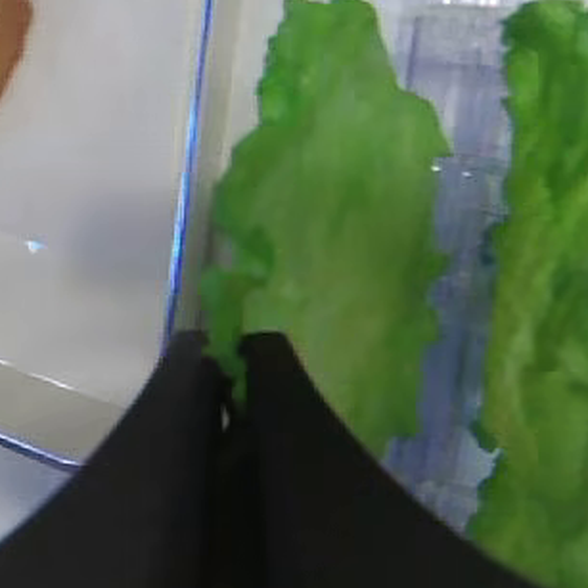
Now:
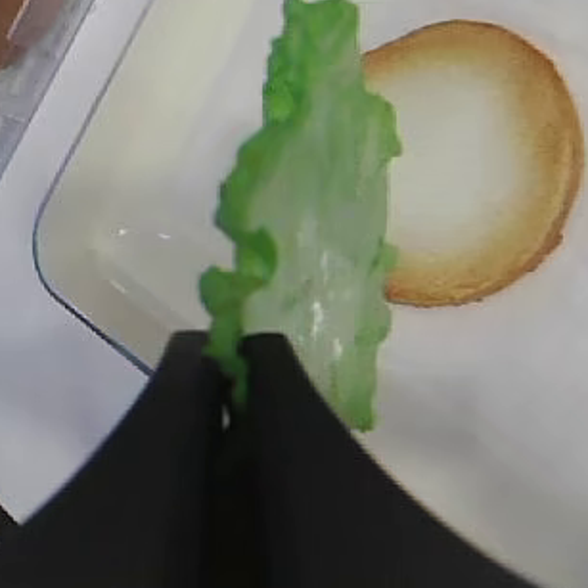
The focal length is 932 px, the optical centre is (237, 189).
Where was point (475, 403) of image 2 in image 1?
[23, 217]
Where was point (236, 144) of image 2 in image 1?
out of view
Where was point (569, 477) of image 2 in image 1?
[117, 252]
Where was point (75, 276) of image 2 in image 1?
out of view
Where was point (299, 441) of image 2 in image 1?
on the gripper
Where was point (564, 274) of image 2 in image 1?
[49, 44]
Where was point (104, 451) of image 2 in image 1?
on the gripper
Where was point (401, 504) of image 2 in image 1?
on the gripper
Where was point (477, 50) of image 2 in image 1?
out of view
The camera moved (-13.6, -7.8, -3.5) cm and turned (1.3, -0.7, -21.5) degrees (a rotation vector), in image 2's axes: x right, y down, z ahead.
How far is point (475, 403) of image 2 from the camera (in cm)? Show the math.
In image 1: (23, 217)
Lens distortion: small
With the camera's turn undone = (23, 217) rotated by (-1.3, 0.7, 21.5) degrees = (35, 159)
Shift in x = 35 - 475 = -440 px
Pixels from centre = 35 - 237 = -202 px
Depth = (focal length × move right - pixels from centre × move ahead) / shift = (932 × (-13.6) - (-202) × (-3.5)) / (-440) = (-12675.2 - 707) / (-440) = -13382.2 / (-440) = 30.4 cm
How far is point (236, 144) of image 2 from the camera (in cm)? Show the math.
In image 1: out of view, so can't triangulate
Depth by eye ≈ 36.7 cm
